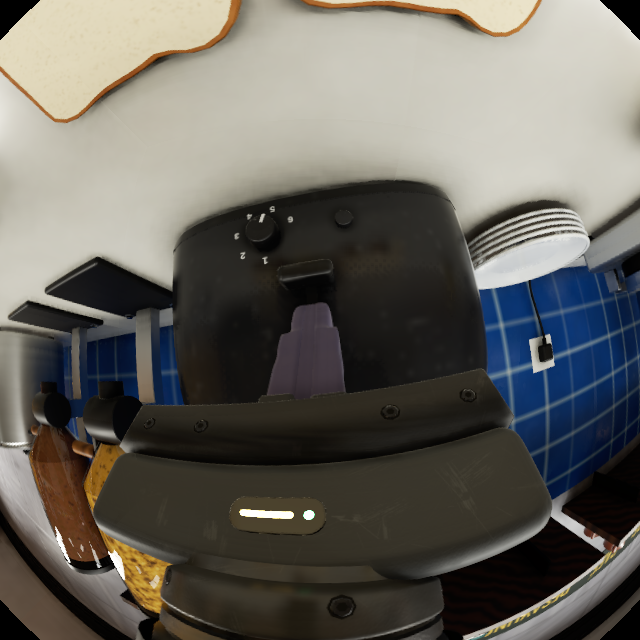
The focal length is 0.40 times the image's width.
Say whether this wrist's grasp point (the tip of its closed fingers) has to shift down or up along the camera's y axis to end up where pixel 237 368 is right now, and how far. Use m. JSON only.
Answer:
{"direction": "down", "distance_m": 0.034}

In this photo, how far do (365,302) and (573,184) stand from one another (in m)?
0.290

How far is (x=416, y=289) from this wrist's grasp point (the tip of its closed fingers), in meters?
0.072

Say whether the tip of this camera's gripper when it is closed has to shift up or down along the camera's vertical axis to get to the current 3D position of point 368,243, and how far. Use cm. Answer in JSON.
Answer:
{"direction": "up", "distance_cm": 5.3}

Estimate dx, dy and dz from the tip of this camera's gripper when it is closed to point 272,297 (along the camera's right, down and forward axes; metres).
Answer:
(-0.029, -0.015, 0.020)

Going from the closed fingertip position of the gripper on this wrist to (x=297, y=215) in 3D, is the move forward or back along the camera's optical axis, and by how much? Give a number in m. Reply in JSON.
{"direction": "forward", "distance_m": 0.028}

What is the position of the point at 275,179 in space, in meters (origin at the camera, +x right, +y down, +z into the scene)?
(-0.034, -0.106, 0.171)

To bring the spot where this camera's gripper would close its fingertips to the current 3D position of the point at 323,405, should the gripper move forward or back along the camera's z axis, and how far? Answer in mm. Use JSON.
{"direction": "back", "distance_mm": 90}

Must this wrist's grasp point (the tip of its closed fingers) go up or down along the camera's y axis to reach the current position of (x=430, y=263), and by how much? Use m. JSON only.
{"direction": "up", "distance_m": 0.039}

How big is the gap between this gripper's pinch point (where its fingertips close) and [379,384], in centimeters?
5.9

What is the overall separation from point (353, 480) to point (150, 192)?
216mm

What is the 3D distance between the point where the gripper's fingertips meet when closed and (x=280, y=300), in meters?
0.032

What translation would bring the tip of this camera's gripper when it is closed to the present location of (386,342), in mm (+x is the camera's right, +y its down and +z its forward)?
(46, 15, 7)

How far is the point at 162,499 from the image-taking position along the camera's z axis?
1.59 inches

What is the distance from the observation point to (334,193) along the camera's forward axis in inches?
7.11

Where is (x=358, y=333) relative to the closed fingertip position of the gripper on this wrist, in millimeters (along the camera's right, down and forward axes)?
(28, 9, 10)

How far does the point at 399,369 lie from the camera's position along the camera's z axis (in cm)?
15.7

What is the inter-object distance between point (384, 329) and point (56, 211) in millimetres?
284

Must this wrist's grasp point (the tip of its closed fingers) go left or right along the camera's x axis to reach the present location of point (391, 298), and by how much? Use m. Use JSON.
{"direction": "right", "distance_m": 0.051}

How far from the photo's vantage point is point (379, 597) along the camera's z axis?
0.020m
